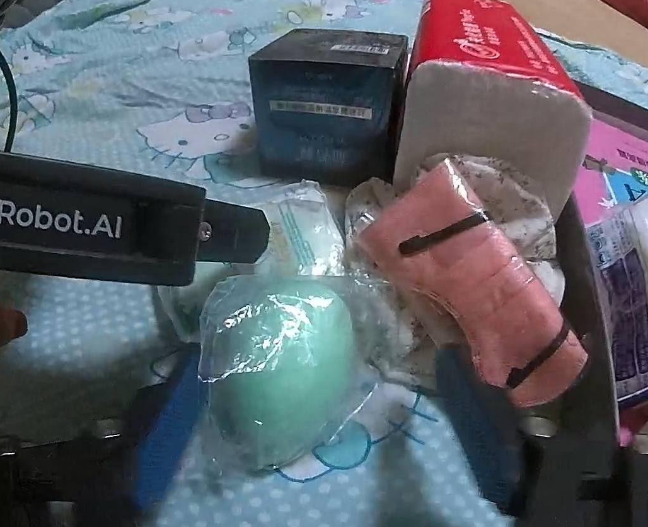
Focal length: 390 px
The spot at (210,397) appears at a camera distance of 4in.
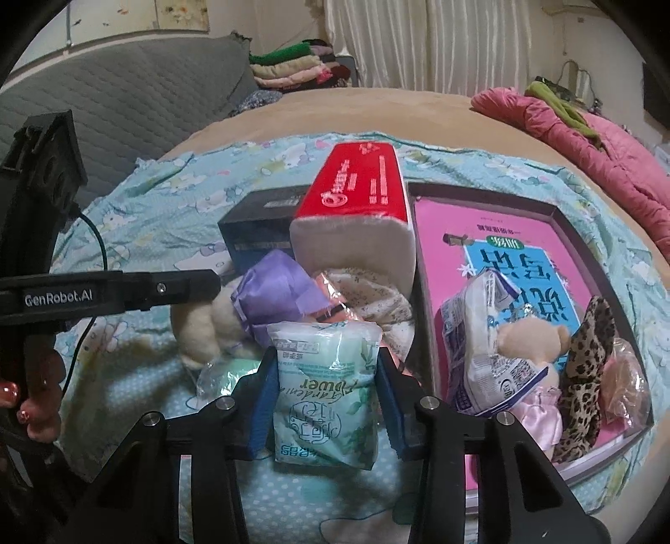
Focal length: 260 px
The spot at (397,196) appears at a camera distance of 6in.
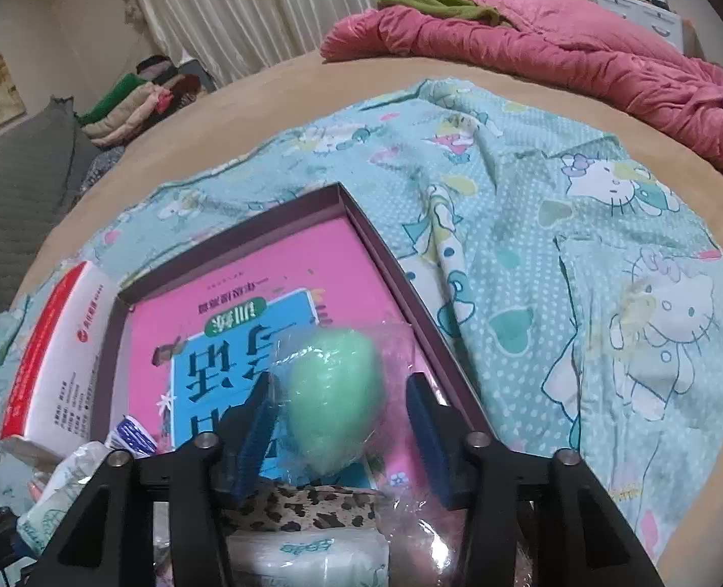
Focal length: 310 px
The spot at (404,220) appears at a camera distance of 9in.
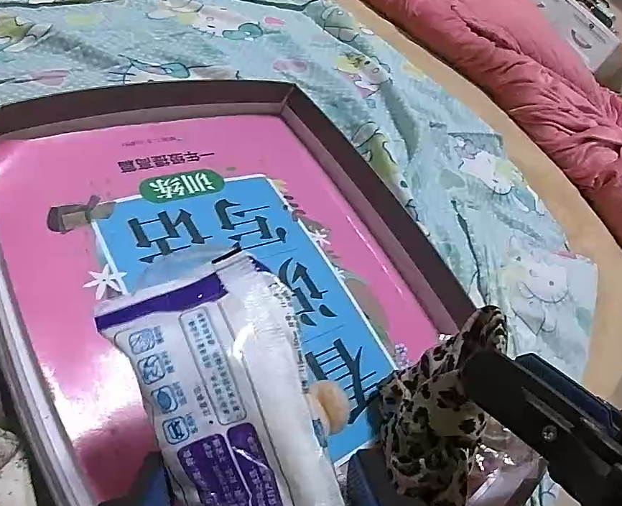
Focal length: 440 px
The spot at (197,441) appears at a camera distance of 4in.
